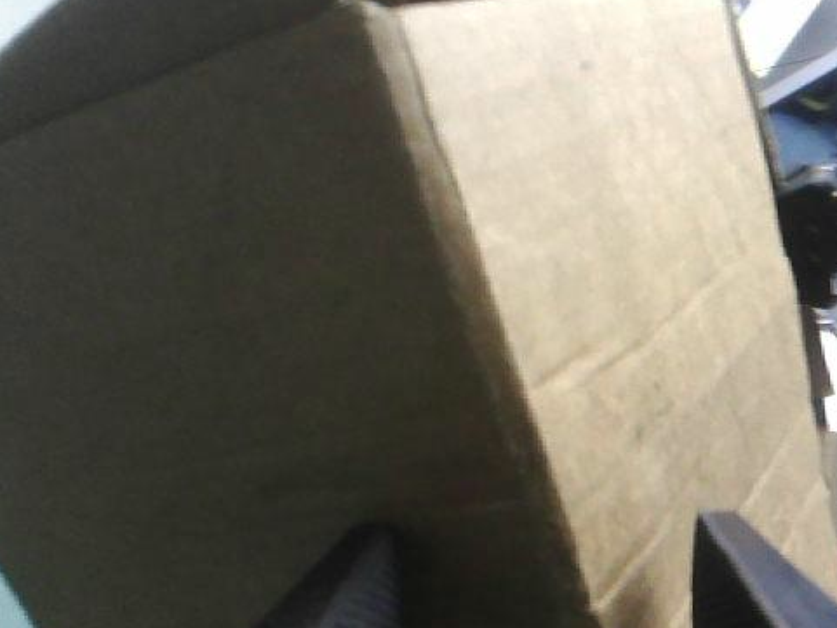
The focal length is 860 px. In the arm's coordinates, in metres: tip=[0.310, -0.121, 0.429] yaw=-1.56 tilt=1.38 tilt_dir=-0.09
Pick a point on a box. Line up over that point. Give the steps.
Box: pixel (561, 240)
Spot straight below the gripper: (547, 579)
Gap right in the picture: about -0.015 m
Gap up in the picture: about 0.027 m
Picture right, in the arm's axes = (cos(yaw), sin(yaw)) = (cos(-1.56), sin(-1.56)) = (0.011, -1.000)
Picture up, in the arm's axes = (-sin(yaw), cos(yaw)) = (1.000, 0.011)
Move = gap right * picture right + gap up * picture up = -0.015 * (0.011, -1.000) + 0.027 * (1.000, 0.011) = (0.027, 0.015) m
Goal = tip + move = (0.310, -0.121) + (0.027, 0.015) = (0.337, -0.106) m
Length of the move = sqrt(0.027^2 + 0.015^2) = 0.031 m
Lined up to begin with (within 0.02 m)? 0.031 >= 0.02, so no
